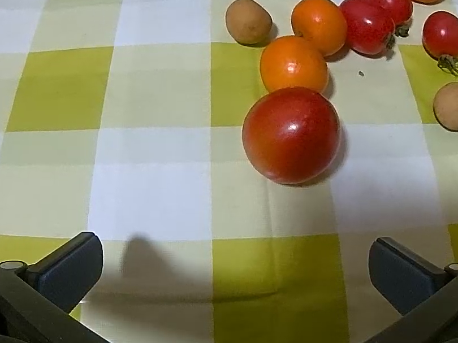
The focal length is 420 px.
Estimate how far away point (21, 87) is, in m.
0.221
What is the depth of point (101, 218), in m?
0.187
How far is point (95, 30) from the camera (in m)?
0.243
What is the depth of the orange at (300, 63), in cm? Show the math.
Real size ~ 3.3 cm
Edge pixels: (259, 63), (327, 64)
Size in pixels = sqrt((327 - 259)**2 + (64 - 63)**2) = 68 px
Distance = focal length * real size / size in pixels = 420 * 3.3 / 68 = 20.4 cm
